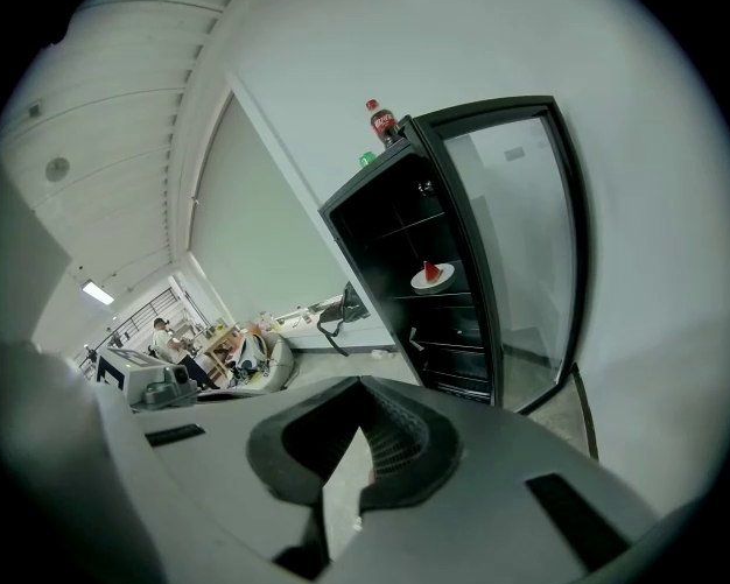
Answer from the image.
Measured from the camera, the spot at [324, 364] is 172.2 centimeters away.
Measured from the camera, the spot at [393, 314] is 67.4 centimeters away.
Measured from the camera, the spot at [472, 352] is 71.5 centimeters away.
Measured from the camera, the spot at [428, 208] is 61.7 centimeters away.
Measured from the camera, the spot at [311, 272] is 143.3 centimeters away.
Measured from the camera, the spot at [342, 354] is 170.7 centimeters away.
